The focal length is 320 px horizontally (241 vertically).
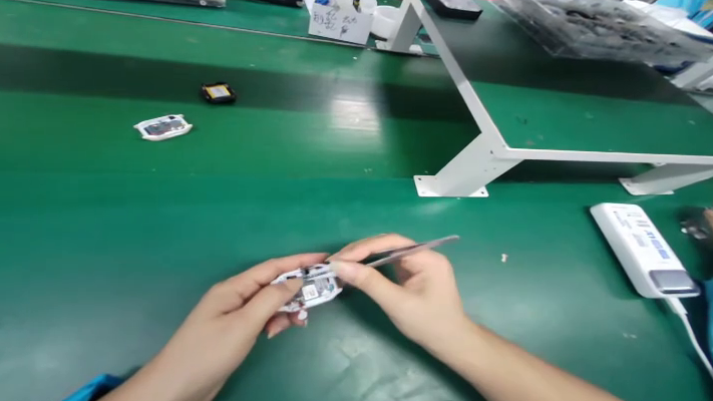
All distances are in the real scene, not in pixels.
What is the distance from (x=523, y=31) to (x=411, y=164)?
14.17 inches

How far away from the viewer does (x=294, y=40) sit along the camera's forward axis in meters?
0.520

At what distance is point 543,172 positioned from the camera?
454mm

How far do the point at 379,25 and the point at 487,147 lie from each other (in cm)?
47.3

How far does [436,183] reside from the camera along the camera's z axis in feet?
1.289

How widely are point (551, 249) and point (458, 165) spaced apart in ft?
0.600

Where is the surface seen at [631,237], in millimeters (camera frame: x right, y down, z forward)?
(345, 60, 395)

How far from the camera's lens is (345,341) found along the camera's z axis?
0.310 meters

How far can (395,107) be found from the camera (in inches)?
19.44

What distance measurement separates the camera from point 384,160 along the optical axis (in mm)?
421

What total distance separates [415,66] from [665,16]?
62.7 cm

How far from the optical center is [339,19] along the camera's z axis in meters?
0.500

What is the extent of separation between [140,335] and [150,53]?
46.8cm

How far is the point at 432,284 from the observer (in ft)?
0.826

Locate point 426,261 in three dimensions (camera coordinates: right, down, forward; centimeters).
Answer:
(5.4, 5.9, 25.6)

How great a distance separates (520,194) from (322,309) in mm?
308

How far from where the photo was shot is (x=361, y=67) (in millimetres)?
527

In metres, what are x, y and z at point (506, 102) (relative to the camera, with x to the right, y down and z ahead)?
(0.160, -0.139, 0.309)
